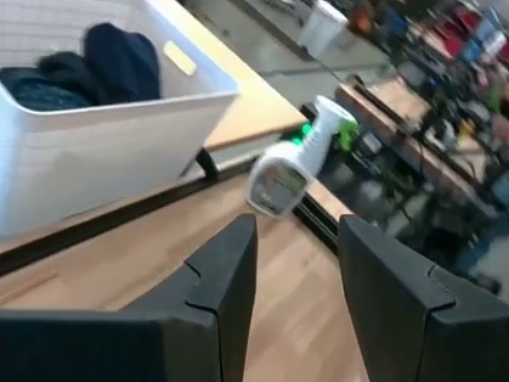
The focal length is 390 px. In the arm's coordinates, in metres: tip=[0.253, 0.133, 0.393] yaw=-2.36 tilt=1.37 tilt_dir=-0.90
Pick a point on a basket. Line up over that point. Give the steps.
Basket: pixel (57, 127)
Going straight down, the gripper lands: below the image
Offset right in the image: about -0.143 m
Offset up in the image: about 0.273 m
Image right, in the arm's axes = (cos(yaw), sin(yaw)) = (cos(-2.36), sin(-2.36)) = (-0.710, -0.704)
Image up, in the arm's axes = (-sin(yaw), cos(yaw)) = (0.704, -0.710)
Move = offset right * image right + offset up * image up = -0.143 * (-0.710, -0.704) + 0.273 * (0.704, -0.710) = (0.294, -0.093) m
Goal = tip + move = (0.253, 0.133) + (0.294, -0.093) = (0.547, 0.040) m
Length of the move = sqrt(0.294^2 + (-0.093)^2) = 0.308 m
Lined up to begin with (within 0.02 m)? 0.308 >= 0.02, so no
